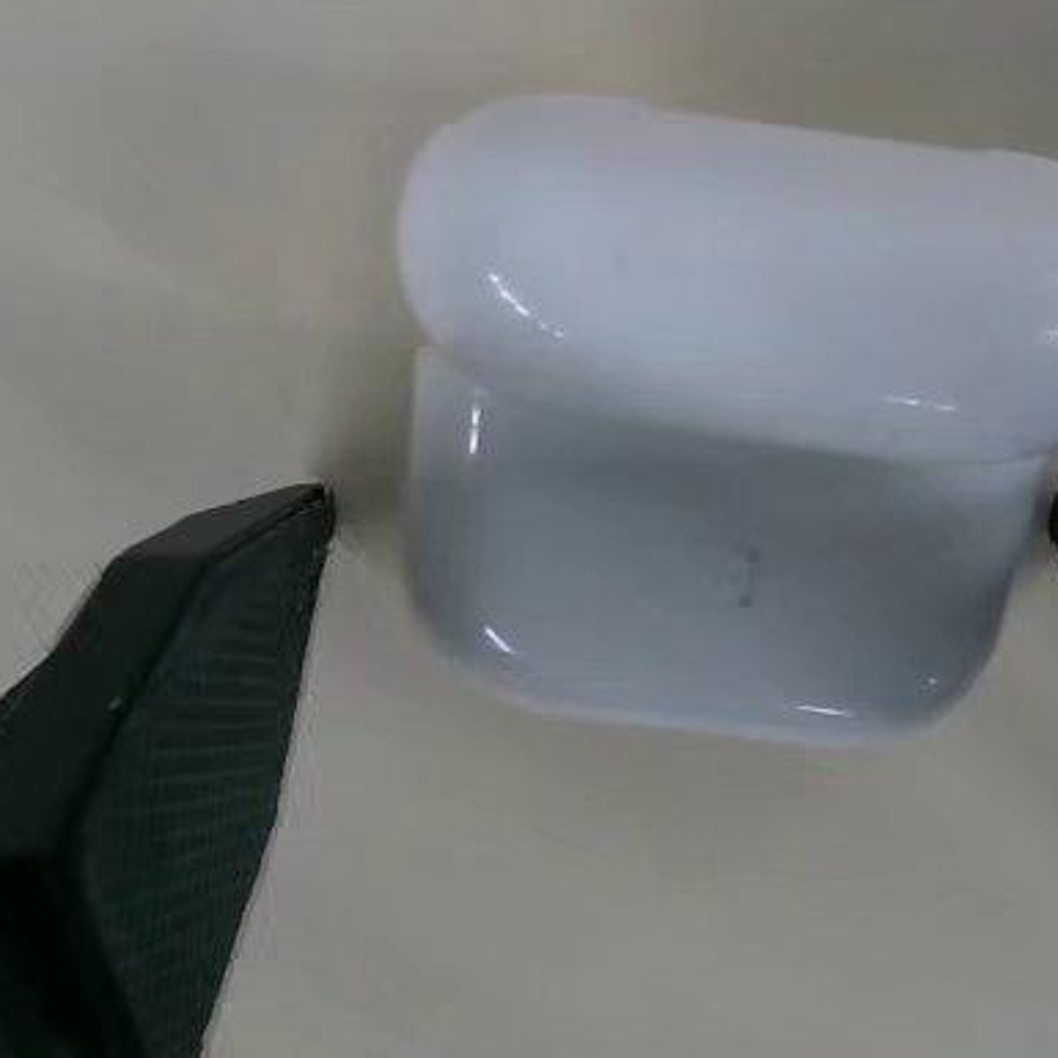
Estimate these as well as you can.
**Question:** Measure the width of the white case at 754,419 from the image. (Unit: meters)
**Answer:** approx. 0.051 m

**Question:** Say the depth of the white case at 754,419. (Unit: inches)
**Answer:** approx. 2.9 in

